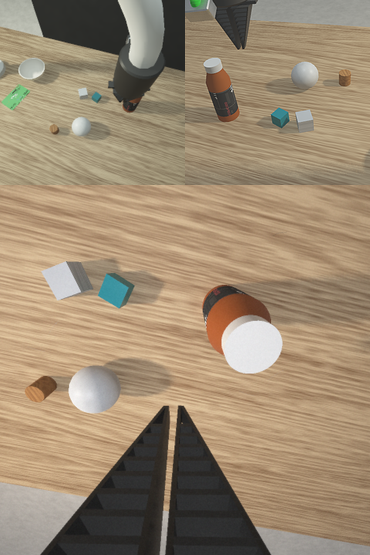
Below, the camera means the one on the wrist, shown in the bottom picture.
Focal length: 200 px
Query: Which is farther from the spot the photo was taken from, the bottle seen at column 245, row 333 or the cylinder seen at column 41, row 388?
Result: cylinder
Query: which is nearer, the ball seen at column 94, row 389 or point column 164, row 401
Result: ball seen at column 94, row 389
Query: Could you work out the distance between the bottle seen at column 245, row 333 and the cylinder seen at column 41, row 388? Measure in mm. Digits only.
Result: 256
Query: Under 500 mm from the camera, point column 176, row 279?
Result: yes
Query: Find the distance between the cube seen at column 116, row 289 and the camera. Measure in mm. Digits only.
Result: 192
